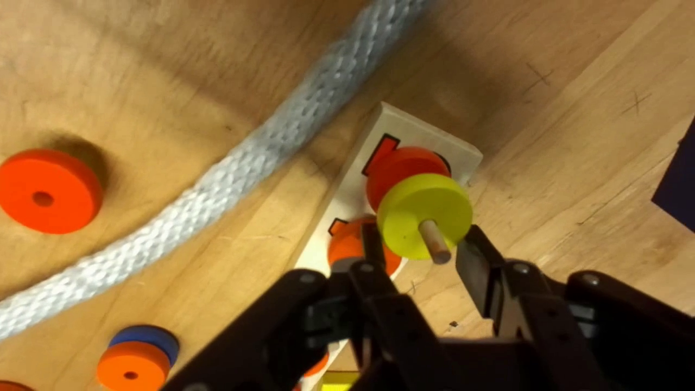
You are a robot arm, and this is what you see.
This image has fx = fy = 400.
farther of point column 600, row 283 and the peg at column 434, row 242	peg at column 434, row 242
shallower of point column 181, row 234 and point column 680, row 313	point column 680, row 313
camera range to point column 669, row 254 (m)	0.244
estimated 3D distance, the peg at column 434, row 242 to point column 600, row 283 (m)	0.051
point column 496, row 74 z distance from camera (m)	0.170
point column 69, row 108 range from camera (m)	0.159
